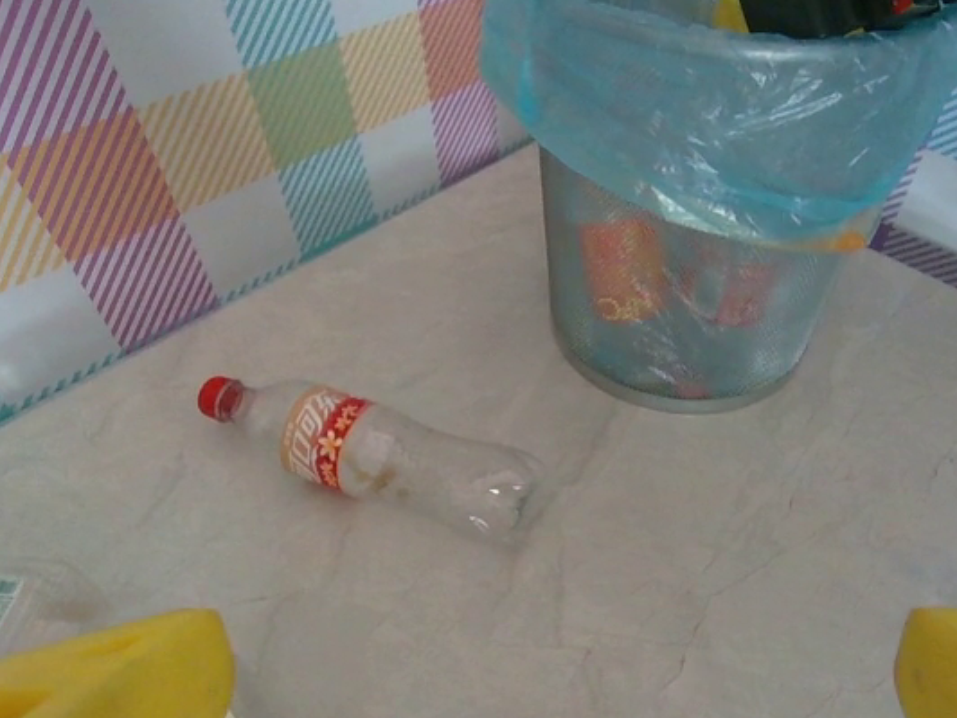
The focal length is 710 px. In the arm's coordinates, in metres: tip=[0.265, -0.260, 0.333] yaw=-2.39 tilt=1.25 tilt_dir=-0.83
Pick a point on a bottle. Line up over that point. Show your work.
Bottle: at (349, 445)
Where the gripper would land: below the image
Gap right in the image ≈ -0.123 m
Gap up in the image ≈ 0.243 m
Image right, in the arm's axes = (cos(yaw), sin(yaw)) = (cos(-2.39), sin(-2.39)) = (-0.731, -0.683)
Image up, in the arm's axes = (-sin(yaw), cos(yaw)) = (0.683, -0.731)
Move = gap right * image right + gap up * image up = -0.123 * (-0.731, -0.683) + 0.243 * (0.683, -0.731) = (0.256, -0.094) m
Target = tip + move = (0.265, -0.260) + (0.256, -0.094) = (0.521, -0.354) m
Distance to move = sqrt(0.256^2 + (-0.094)^2) = 0.273 m
Lined up before moving (within 0.02 m)? 0.273 >= 0.02, so no
